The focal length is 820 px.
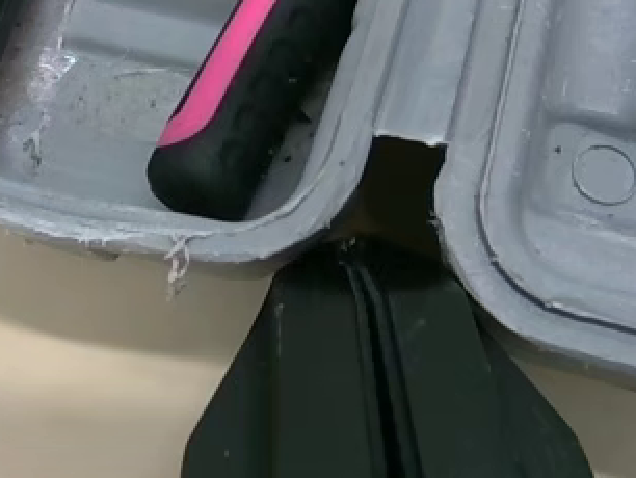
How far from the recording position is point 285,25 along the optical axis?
92 millimetres

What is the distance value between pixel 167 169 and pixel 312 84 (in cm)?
2.1

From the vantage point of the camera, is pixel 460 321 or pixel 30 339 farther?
pixel 30 339

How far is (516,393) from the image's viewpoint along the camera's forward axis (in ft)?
0.224

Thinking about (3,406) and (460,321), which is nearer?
(460,321)

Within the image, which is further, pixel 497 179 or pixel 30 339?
pixel 30 339

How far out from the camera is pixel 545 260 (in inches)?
3.24

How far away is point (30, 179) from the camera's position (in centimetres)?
10.0

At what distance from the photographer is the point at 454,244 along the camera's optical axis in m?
0.078

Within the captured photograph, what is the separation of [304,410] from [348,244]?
0.024 m

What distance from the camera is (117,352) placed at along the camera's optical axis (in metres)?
0.102

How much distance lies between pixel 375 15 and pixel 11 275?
0.057 metres

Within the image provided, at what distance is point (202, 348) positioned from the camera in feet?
0.329

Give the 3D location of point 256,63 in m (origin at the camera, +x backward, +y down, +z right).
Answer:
(-0.091, -0.020, -0.007)

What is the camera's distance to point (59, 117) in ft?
0.339

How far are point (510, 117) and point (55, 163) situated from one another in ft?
0.182

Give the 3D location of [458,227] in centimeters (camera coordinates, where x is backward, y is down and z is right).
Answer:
(-7.8, -0.1, 1.3)

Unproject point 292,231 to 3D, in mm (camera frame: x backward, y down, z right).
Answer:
(-79, -1, -3)

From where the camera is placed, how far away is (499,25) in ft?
0.287
